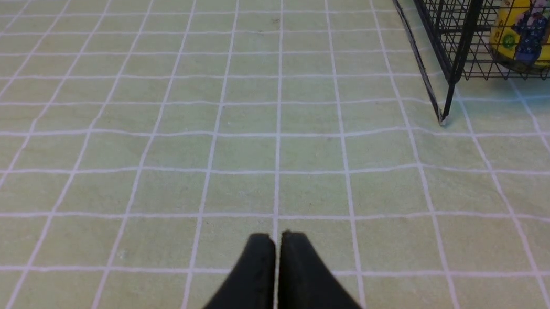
Could you tell me how far apart point x=326, y=298 and point x=121, y=114 really are? In meters, please. Leave out the unit.
0.330

Quick check: how far is point x=294, y=211 from point x=467, y=104? In meters, please. Leave out the unit.
0.177

Looking at this photo, what's the depth of point x=467, y=104? In meters, please. Leave out the unit.
0.380

